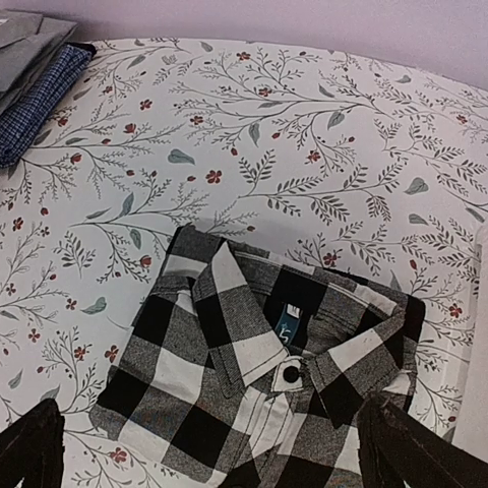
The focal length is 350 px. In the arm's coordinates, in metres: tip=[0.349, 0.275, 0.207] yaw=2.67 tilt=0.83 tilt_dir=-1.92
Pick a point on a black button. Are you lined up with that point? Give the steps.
Black button: at (291, 373)
Spot straight below the gripper: (237, 393)
Offset right in the image: about 0.038 m
Offset up in the image: about 0.011 m
Image right, in the arm's axes = (cos(yaw), sin(yaw)) = (cos(2.67), sin(2.67)) = (-0.891, 0.454)
Image up, in the arm's axes = (-sin(yaw), cos(yaw)) = (-0.454, -0.891)
Move = offset right * image right + offset up * image up = 0.038 * (-0.891, 0.454) + 0.011 * (-0.454, -0.891) = (-0.039, 0.007) m
Target = tip + move = (0.349, 0.275) + (-0.039, 0.007) = (0.310, 0.282) m
Distance to move = sqrt((-0.039)^2 + 0.007^2) = 0.040 m
Lined up (within 0.02 m)? 0.040 >= 0.02, so no
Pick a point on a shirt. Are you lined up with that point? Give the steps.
Shirt: at (11, 134)
Spot straight below the gripper: (237, 393)
Offset right in the image: about -0.263 m
Offset up in the image: about 0.282 m
Image right, in the arm's axes = (cos(yaw), sin(yaw)) = (cos(2.67), sin(2.67)) = (-0.891, 0.454)
Image up, in the arm's axes = (-sin(yaw), cos(yaw)) = (-0.454, -0.891)
Move = offset right * image right + offset up * image up = -0.263 * (-0.891, 0.454) + 0.282 * (-0.454, -0.891) = (0.106, -0.371) m
Target = tip + move = (0.349, 0.275) + (0.106, -0.371) = (0.455, -0.096) m
Distance to move = sqrt(0.106^2 + (-0.371)^2) = 0.386 m
Lined up (within 0.02 m)? 0.386 >= 0.02, so no
